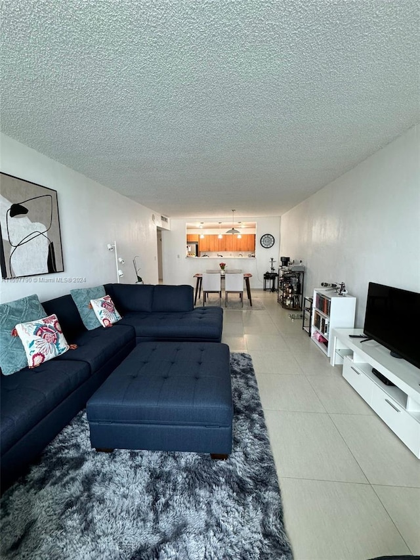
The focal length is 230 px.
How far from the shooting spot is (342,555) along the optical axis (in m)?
1.00

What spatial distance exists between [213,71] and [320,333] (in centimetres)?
307

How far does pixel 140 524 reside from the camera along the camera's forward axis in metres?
1.10

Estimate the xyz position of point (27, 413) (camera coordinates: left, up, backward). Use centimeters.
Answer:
(106, -78, -133)

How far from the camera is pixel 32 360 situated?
68.9 inches

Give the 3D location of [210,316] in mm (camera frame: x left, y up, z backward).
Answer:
(-14, -502, -3178)

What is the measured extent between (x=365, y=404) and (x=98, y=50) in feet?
10.1

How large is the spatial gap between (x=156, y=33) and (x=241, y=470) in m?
2.38

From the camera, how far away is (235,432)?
1.66 meters

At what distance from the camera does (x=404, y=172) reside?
2.04m

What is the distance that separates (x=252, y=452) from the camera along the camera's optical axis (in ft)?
4.91

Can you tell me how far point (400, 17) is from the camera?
103 cm

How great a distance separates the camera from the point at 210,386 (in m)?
1.53

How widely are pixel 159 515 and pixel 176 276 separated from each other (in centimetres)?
697

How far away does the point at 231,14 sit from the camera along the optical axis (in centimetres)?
101

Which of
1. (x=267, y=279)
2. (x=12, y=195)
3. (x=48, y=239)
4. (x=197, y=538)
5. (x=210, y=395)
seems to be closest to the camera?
(x=197, y=538)

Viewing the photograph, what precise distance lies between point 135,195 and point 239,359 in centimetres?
352

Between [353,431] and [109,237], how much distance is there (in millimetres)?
3998

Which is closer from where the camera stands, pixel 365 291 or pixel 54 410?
pixel 54 410

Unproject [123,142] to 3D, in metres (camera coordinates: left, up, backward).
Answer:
(0.85, 1.34, -2.24)

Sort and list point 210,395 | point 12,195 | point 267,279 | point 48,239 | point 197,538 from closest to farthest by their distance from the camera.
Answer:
point 197,538, point 210,395, point 12,195, point 48,239, point 267,279

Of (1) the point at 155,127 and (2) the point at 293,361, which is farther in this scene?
(2) the point at 293,361
